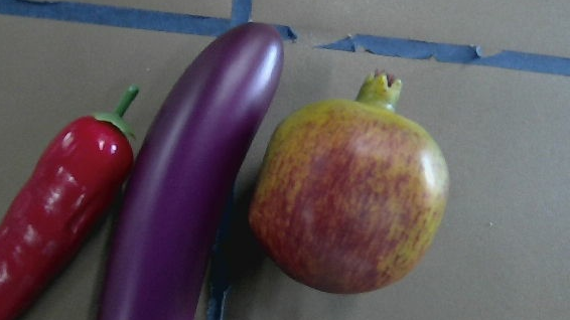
(1) How wide should I open the fingers to get around the fruit at 349,201?
Solution: 73 mm
(2) What depth would a depth sensor at the camera report for the fruit at 349,201?
Solution: 154 mm
